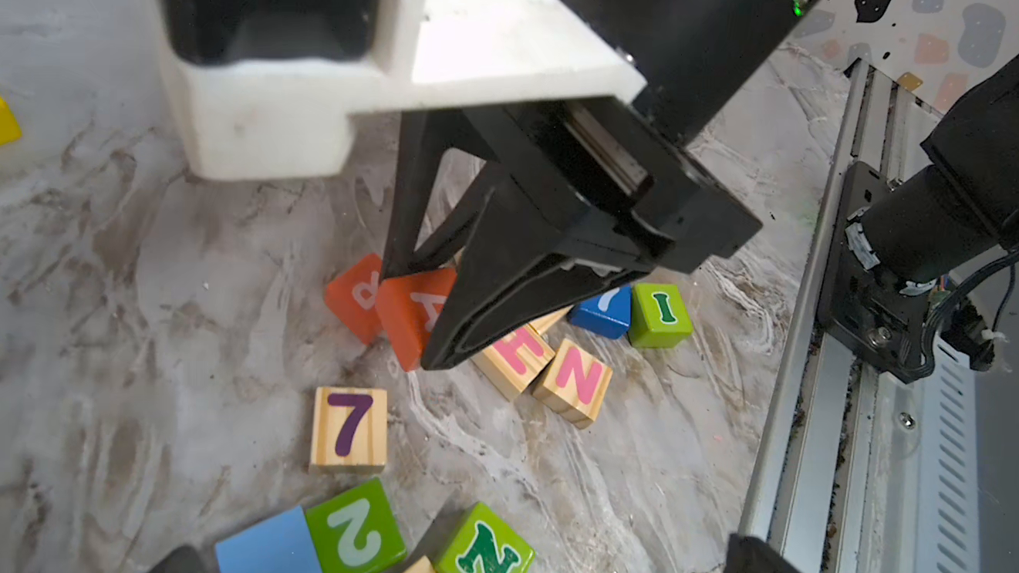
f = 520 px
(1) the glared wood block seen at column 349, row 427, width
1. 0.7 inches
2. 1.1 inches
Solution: 2. 1.1 inches
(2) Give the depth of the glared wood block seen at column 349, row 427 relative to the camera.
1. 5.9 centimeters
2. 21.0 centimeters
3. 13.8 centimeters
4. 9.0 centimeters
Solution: 2. 21.0 centimeters
